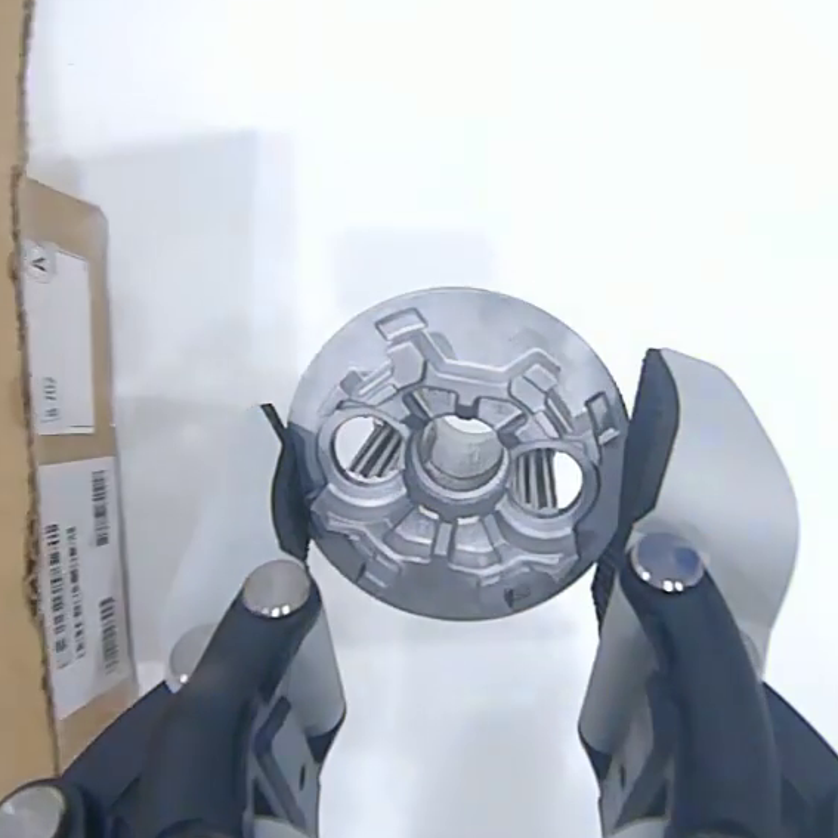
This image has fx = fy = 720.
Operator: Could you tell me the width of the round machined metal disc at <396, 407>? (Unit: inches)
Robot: 2.1 inches wide.
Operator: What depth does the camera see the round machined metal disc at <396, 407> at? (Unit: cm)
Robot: 11.3 centimetres.
